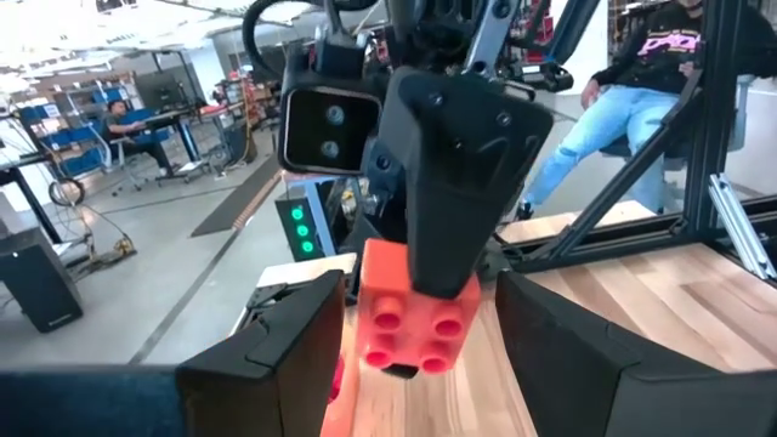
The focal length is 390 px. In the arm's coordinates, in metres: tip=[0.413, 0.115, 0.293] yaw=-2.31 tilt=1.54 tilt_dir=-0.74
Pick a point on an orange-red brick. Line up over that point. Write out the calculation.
Orange-red brick: pixel (407, 312)
Where the gripper would land: (436, 331)
Offset right in the picture ≈ -0.007 m
Offset up in the picture ≈ 0.007 m
Picture right, in the arm's axes = (cos(yaw), sin(yaw)) = (cos(-2.31), sin(-2.31)) = (-0.674, -0.739)
Picture up, in the arm's axes = (-sin(yaw), cos(yaw)) = (0.739, -0.674)
Move = offset right × picture right + offset up × picture up = -0.007 × (-0.674, -0.739) + 0.007 × (0.739, -0.674) = (0.010, 0.000) m
New position = tip + move = (0.413, 0.115) + (0.010, 0.000) = (0.423, 0.115) m
Distance to move = √(0.010² + 0.000²) = 0.010 m
Lined up before moving (within 0.02 m)? 0.010 < 0.02, so yes
